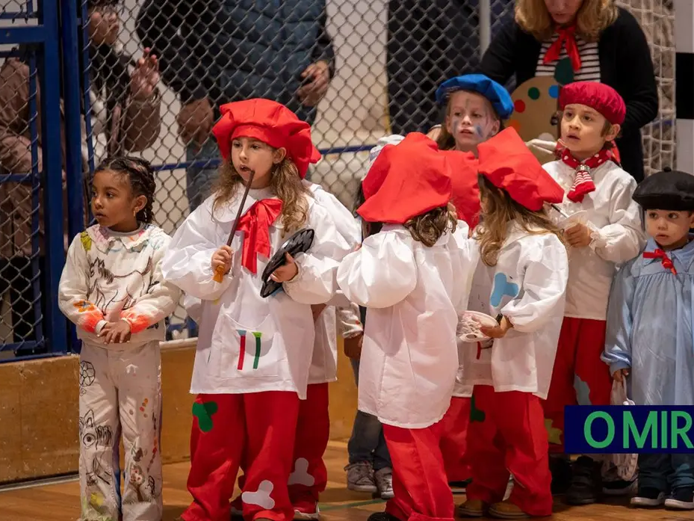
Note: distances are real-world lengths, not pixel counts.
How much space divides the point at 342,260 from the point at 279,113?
0.56 meters

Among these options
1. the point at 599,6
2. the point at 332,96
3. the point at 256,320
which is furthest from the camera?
the point at 332,96

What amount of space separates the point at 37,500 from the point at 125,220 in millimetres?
1414

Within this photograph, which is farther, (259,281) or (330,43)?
(330,43)

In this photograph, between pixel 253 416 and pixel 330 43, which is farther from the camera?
pixel 330 43

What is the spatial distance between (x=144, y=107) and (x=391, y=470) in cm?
215

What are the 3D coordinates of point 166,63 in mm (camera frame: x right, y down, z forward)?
(-798, -868, 12022)

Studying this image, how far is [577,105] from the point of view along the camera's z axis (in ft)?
33.5

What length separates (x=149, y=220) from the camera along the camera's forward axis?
9842 mm

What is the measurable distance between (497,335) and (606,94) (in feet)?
4.36

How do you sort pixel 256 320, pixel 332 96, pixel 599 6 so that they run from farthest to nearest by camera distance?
pixel 332 96, pixel 599 6, pixel 256 320

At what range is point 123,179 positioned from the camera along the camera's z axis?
31.2 ft

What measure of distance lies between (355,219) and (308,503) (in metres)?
1.03

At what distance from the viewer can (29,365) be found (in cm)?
1096

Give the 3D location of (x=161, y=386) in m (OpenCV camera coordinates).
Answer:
(-0.79, 0.53, 11.55)

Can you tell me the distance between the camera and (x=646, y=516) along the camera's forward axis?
972 centimetres

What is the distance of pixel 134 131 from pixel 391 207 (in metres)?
3.02

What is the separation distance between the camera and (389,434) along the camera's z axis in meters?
8.94

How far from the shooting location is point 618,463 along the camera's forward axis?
10414 mm

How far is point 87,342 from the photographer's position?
954cm

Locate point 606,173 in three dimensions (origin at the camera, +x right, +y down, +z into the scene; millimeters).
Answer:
(977, -330, 10250)

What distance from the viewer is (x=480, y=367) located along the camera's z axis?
9.61m
